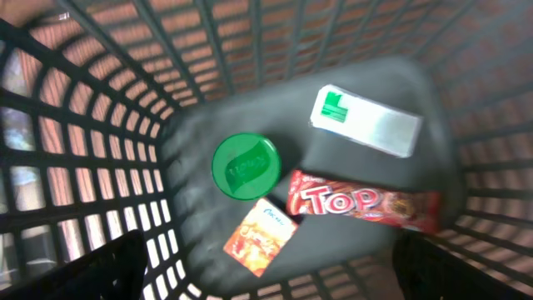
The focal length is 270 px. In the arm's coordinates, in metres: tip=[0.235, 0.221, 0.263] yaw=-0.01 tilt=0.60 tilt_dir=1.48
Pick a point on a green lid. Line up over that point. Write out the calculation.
Green lid: at (246, 162)
Spot straight below the gripper: (255, 207)
Offset right in the image ~ -0.010 m
Offset up in the image ~ 0.045 m
Image right, in the arm's axes = (cos(yaw), sin(yaw)) = (cos(-0.01), sin(-0.01)) = (1.000, -0.010)
Image up, in the arm's axes = (-sin(yaw), cos(yaw)) = (0.010, 1.000)
Move = offset right * image right + offset up * image up = -0.010 * (1.000, -0.010) + 0.045 * (0.010, 1.000) = (-0.010, 0.045) m
Goal = tip + move = (0.235, 0.221) + (-0.010, 0.045) = (0.225, 0.266) m
Distance to move = sqrt((-0.010)**2 + 0.045**2) = 0.046 m
Already lined up (within 0.02 m)? 0.046 >= 0.02, so no
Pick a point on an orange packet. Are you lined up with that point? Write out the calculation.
Orange packet: at (265, 230)
Spot straight below the gripper: (255, 207)
Offset right in the image ~ 0.011 m
Offset up in the image ~ -0.025 m
Image right, in the arm's axes = (cos(yaw), sin(yaw)) = (cos(-0.01), sin(-0.01)) = (1.000, -0.010)
Image up, in the arm's axes = (-sin(yaw), cos(yaw)) = (0.010, 1.000)
Move = offset right * image right + offset up * image up = 0.011 * (1.000, -0.010) + (-0.025) * (0.010, 1.000) = (0.011, -0.025) m
Goal = tip + move = (0.235, 0.221) + (0.011, -0.025) = (0.246, 0.196) m
Distance to move = sqrt(0.011**2 + (-0.025)**2) = 0.027 m
Lined up (within 0.02 m)? 0.027 >= 0.02, so no
